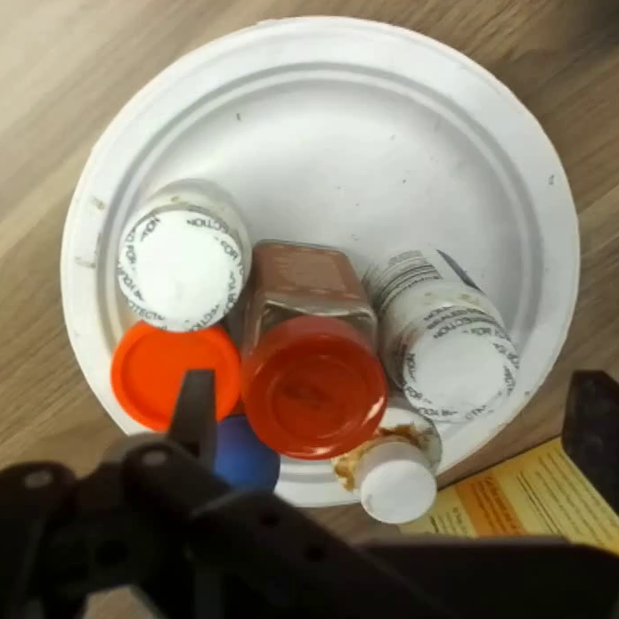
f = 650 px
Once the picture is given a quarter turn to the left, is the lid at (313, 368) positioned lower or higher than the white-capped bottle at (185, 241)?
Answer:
Higher.
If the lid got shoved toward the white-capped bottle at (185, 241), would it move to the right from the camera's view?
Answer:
No.
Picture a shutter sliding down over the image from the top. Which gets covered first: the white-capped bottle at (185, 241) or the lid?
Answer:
The white-capped bottle.
